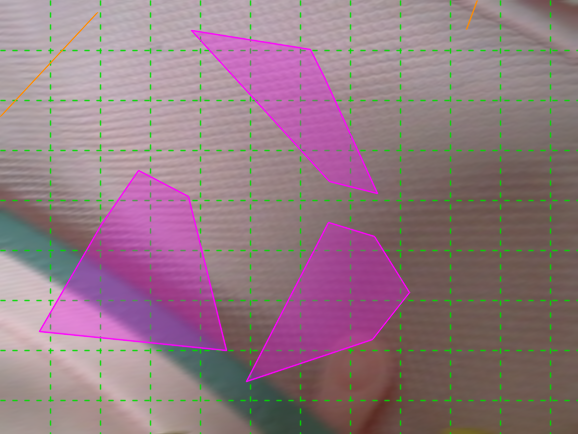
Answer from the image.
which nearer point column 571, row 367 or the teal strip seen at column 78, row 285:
point column 571, row 367
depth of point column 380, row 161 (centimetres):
11
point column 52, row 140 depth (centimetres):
13
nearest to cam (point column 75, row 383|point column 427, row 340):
point column 427, row 340
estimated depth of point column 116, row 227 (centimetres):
13
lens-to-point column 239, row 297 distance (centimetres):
12
